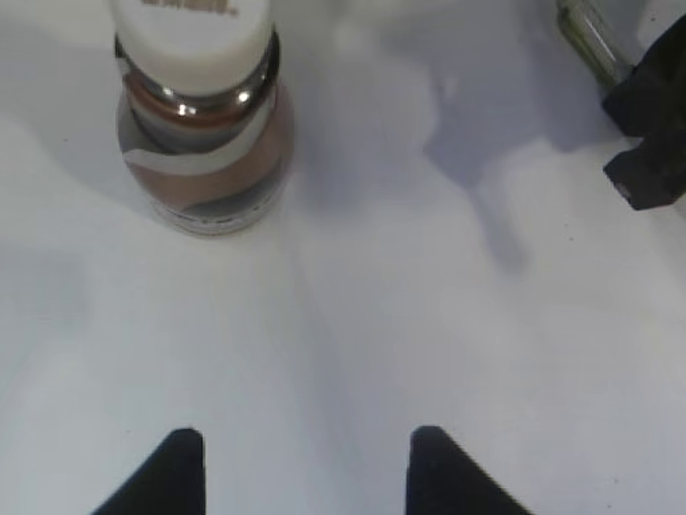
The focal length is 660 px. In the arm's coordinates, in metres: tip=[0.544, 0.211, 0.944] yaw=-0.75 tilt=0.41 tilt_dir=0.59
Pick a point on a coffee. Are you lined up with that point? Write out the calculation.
Coffee: pixel (202, 113)
Spot straight below the gripper: (261, 384)
Offset right in the image ≈ -0.021 m
Offset up in the image ≈ 0.076 m
Image right, in the arm's axes = (cos(yaw), sin(yaw)) = (cos(-0.75), sin(-0.75)) = (0.732, -0.682)
Image up, in the arm's axes = (-sin(yaw), cos(yaw)) = (0.682, 0.732)
Move = offset right × image right + offset up × image up = -0.021 × (0.732, -0.682) + 0.076 × (0.682, 0.732) = (0.036, 0.070) m
New position = tip + move = (0.544, 0.211) + (0.036, 0.070) = (0.580, 0.281) m
Length of the move = √(0.036² + 0.070²) = 0.079 m
Lined up (within 0.02 m)? 0.079 ≥ 0.02, so no
